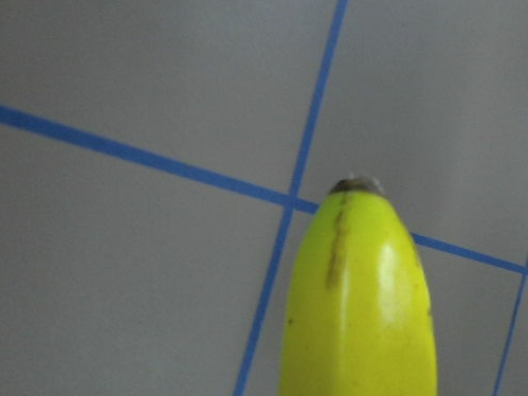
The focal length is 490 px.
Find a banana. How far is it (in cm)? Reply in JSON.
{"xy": [357, 379], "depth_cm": 11.1}
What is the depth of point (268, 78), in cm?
38.8
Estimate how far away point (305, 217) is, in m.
0.416
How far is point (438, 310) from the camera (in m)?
0.514
